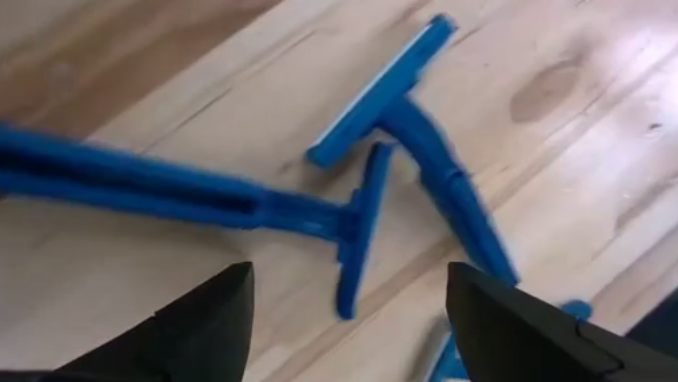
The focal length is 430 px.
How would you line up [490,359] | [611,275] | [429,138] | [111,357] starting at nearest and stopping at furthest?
1. [111,357]
2. [490,359]
3. [429,138]
4. [611,275]

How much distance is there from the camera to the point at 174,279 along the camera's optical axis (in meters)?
0.091

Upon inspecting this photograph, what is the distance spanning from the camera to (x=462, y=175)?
11.9cm

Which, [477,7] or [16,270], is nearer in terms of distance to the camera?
[16,270]

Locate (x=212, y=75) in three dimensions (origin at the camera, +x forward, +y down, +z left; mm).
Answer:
(76, -20, 22)

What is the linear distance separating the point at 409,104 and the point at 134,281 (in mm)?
71

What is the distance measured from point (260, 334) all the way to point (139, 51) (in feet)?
0.254

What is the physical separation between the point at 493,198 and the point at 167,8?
109 mm

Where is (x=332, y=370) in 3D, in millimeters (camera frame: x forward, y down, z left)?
(139, 59, 2)

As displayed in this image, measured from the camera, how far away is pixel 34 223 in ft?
0.234

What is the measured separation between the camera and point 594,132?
0.499 feet

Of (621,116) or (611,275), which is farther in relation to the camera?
(611,275)

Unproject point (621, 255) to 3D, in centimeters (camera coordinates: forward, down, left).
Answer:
(22.0, 3.2, -13.8)

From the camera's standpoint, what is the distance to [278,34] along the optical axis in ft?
0.258

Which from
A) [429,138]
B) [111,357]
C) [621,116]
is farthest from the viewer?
[621,116]

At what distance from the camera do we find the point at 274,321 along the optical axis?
114 mm

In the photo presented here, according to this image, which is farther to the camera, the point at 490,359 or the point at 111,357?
the point at 490,359

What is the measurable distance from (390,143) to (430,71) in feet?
0.061

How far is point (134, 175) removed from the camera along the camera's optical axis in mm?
75

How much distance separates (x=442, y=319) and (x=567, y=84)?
0.289 feet

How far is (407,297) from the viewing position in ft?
0.461

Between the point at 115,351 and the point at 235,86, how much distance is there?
0.159ft

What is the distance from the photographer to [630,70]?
0.145 metres
